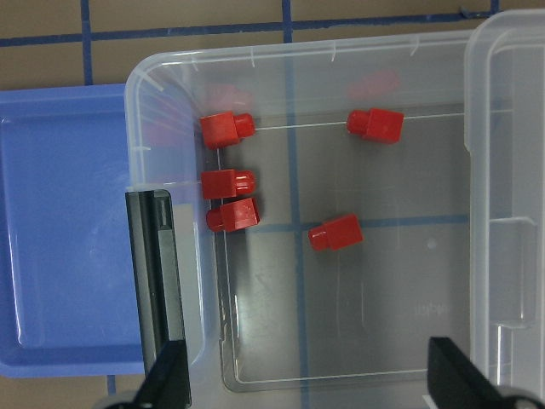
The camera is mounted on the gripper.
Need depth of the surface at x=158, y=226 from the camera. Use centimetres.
30
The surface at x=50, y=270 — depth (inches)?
19
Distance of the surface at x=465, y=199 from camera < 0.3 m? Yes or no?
no
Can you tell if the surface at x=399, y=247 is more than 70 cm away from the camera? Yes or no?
no
